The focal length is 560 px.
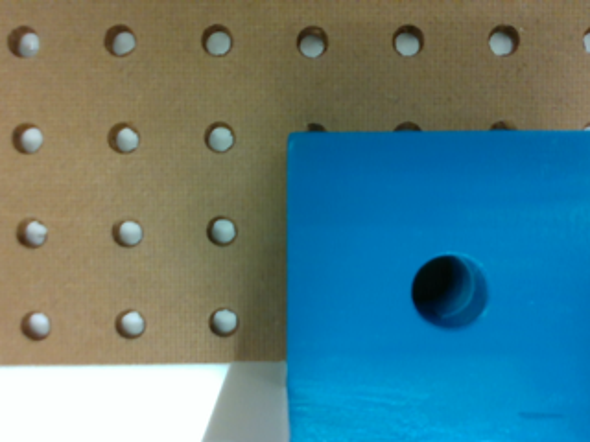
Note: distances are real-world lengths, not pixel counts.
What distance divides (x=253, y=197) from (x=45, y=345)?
0.222ft

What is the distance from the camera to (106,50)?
0.15 m

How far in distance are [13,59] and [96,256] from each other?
0.06m

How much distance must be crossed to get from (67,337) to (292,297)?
6.9 cm

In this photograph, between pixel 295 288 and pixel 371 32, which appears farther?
pixel 371 32

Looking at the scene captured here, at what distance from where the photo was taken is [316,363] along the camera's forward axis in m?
0.12

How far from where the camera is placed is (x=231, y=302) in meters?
0.15

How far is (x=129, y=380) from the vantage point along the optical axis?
6.04 inches

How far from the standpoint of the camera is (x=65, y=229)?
0.490ft

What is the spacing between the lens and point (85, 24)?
0.15 m

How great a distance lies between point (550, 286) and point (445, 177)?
3.2cm

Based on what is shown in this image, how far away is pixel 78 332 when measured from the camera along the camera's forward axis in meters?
0.15

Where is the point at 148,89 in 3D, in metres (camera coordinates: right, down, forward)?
(-0.038, -0.034, 0.147)

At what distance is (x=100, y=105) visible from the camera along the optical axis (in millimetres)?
147

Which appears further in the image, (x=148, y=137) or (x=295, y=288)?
(x=148, y=137)

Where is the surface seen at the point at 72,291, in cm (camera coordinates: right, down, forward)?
(-5.9, 1.9, 15.0)

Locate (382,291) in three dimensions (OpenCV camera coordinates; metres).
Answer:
(0.018, 0.015, 0.120)

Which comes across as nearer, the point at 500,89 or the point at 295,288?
the point at 295,288

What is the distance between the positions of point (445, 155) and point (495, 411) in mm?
56

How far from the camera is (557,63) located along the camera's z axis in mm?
148
